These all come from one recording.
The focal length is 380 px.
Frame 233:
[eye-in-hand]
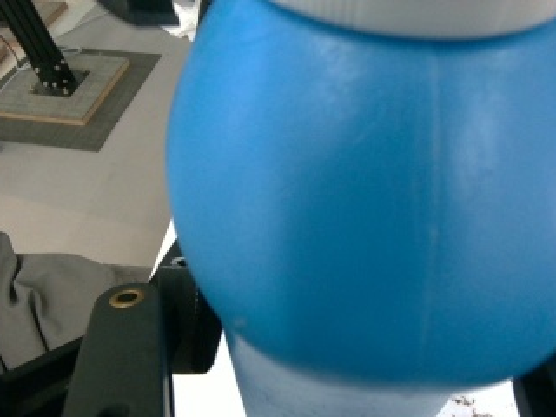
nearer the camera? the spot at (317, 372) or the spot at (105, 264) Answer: Should be the spot at (317, 372).
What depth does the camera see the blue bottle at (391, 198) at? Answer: 1.9 in, roughly.
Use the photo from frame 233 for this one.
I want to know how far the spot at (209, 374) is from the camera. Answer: Around 10.1 in.
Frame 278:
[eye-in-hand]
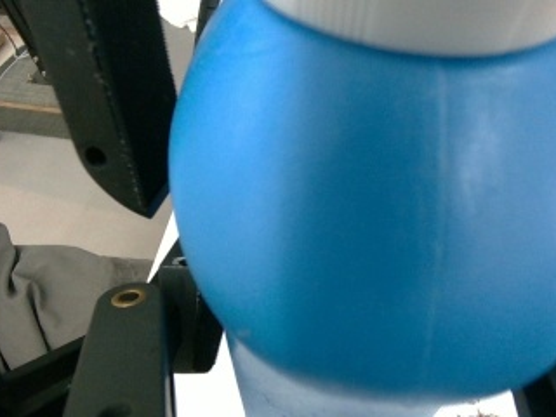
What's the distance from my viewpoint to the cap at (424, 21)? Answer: 1.7 in.
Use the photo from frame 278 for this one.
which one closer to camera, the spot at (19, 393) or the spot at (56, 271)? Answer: The spot at (19, 393) is nearer the lens.
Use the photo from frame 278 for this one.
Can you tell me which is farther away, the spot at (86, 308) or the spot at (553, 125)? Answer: The spot at (86, 308) is deeper.
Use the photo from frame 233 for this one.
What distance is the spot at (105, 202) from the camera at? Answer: I'd estimate 47.4 in.
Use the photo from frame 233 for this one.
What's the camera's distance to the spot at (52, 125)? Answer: Depth: 55.5 in.
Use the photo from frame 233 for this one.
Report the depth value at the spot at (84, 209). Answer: Somewhere near 47.0 in.
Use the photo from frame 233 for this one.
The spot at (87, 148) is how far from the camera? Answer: Looks like 52.6 in.
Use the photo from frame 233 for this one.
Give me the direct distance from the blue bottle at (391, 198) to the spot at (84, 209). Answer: Around 51.2 in.
